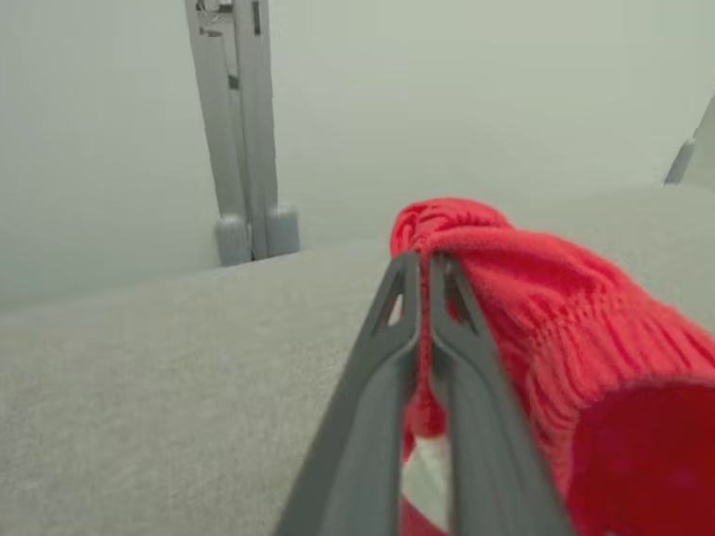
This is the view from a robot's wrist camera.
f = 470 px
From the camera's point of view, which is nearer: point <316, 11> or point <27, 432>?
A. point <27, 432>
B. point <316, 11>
A.
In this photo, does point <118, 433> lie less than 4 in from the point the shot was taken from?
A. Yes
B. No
B.
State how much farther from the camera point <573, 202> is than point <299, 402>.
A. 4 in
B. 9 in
B.
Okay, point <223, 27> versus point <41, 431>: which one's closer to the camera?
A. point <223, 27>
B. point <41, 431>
B.
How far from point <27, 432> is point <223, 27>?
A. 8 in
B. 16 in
B.
